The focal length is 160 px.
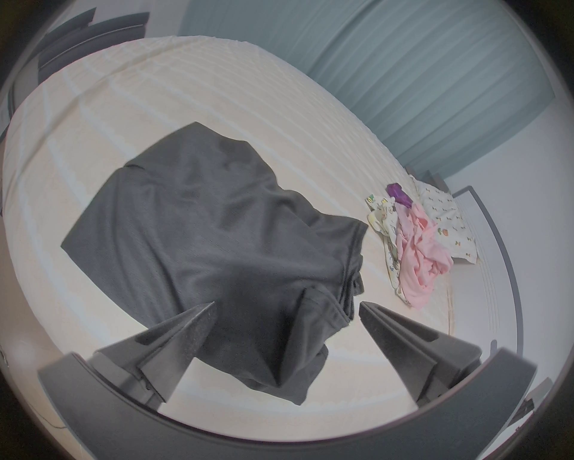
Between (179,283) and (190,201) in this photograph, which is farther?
(190,201)

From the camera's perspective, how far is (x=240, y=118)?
23.8cm

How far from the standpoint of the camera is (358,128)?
69.4 cm

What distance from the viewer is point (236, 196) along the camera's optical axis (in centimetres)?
15.2

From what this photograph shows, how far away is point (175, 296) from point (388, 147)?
172.9 centimetres

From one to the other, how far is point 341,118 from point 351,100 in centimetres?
77.1

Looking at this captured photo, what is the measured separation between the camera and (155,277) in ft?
0.31

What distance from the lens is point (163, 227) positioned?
110 millimetres

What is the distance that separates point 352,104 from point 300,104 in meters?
1.05

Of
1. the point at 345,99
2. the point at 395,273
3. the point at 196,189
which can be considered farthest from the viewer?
the point at 345,99

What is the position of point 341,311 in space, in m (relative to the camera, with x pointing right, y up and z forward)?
(0.064, -0.095, 0.163)

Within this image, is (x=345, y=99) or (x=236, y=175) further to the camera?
(x=345, y=99)

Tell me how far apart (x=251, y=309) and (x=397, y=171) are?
1035 millimetres

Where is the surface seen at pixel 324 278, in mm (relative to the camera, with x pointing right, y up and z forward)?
(44, -55, 172)

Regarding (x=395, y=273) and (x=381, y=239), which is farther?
(x=381, y=239)

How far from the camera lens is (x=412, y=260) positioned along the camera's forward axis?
0.26m

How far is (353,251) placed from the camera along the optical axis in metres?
0.21

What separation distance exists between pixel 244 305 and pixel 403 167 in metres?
1.84

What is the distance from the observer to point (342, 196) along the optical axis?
304 millimetres

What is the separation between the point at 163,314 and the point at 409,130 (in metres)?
1.75

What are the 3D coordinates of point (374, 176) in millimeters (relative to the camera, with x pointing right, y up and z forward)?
(303, 186, 474)

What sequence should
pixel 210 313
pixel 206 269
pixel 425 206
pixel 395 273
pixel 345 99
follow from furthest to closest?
pixel 345 99, pixel 425 206, pixel 395 273, pixel 206 269, pixel 210 313

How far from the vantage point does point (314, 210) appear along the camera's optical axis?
216 mm
